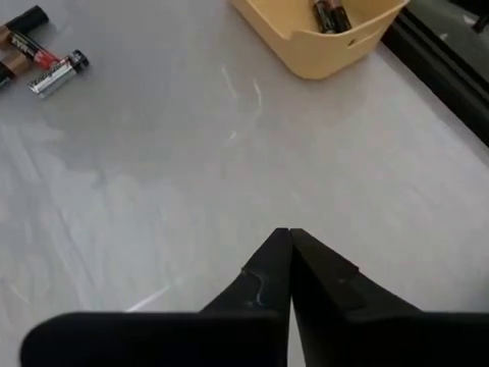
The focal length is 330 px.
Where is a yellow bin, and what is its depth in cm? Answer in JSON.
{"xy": [315, 54], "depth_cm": 23.9}
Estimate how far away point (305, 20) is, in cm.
29.8
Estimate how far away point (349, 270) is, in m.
0.074
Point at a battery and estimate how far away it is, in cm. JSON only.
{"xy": [65, 69], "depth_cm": 26.0}
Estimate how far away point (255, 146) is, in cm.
25.3
